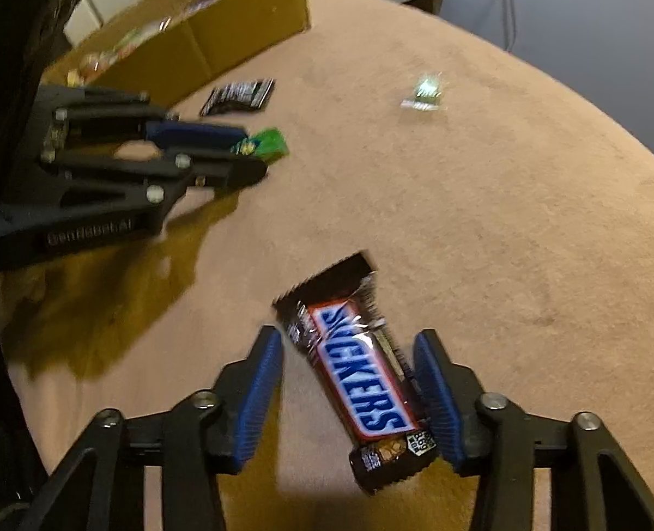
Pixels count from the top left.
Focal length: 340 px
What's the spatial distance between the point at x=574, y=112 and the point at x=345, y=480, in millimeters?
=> My estimate is 236 mm.
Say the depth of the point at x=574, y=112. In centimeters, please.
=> Looks like 15.5 cm.
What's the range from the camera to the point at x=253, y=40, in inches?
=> Maybe 8.4 in.
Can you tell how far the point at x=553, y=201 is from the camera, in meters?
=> Its depth is about 0.135 m.
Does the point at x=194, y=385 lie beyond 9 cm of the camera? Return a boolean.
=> true
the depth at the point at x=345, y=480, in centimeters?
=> It's roughly 10.5 cm from the lens.
